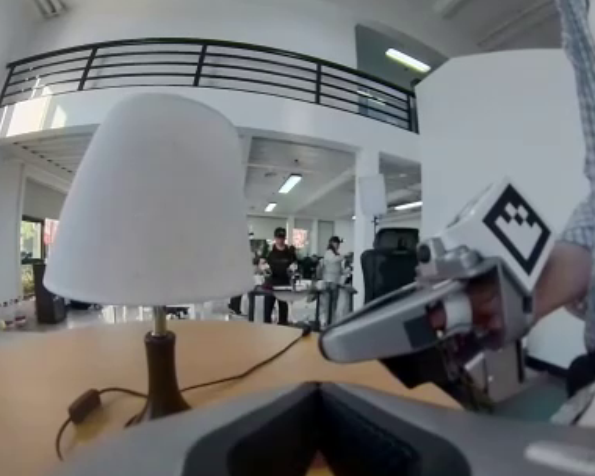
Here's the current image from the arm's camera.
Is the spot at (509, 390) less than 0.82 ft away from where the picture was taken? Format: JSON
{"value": true}
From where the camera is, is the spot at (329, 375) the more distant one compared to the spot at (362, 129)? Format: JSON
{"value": false}
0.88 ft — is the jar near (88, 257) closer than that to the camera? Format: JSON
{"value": null}
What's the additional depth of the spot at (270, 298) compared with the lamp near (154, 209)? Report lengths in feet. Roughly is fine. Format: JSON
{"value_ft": 9}
